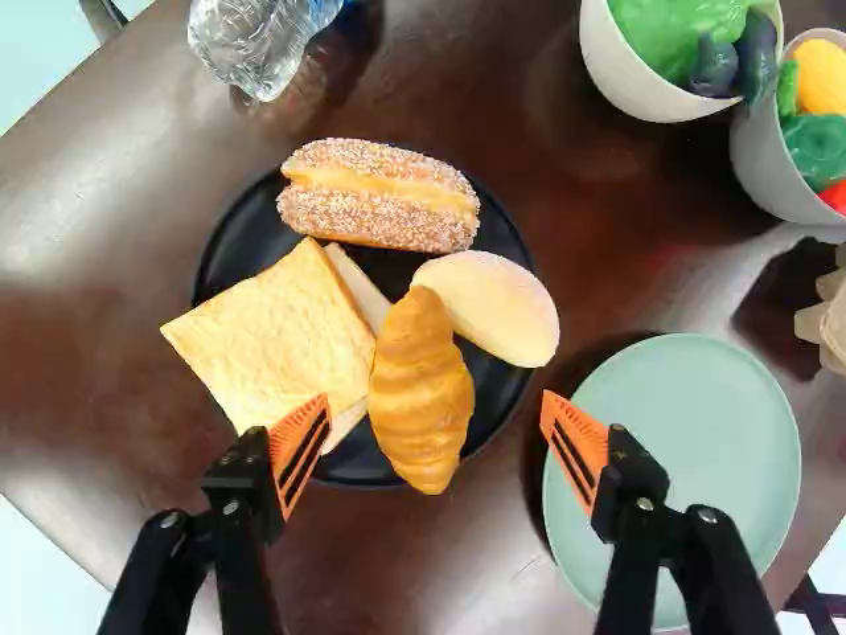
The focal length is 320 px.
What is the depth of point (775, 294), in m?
0.30
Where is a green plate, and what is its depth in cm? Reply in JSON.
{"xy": [697, 400], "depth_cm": 28.0}
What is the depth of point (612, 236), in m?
0.28
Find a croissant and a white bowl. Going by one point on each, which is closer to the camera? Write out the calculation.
Croissant: at (421, 397), depth ≈ 18.1 cm
White bowl: at (629, 85), depth ≈ 23.7 cm
Depths: 18.1 < 23.7
Answer: croissant
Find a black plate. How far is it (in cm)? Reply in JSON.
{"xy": [251, 238], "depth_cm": 23.0}
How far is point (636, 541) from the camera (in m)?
0.10
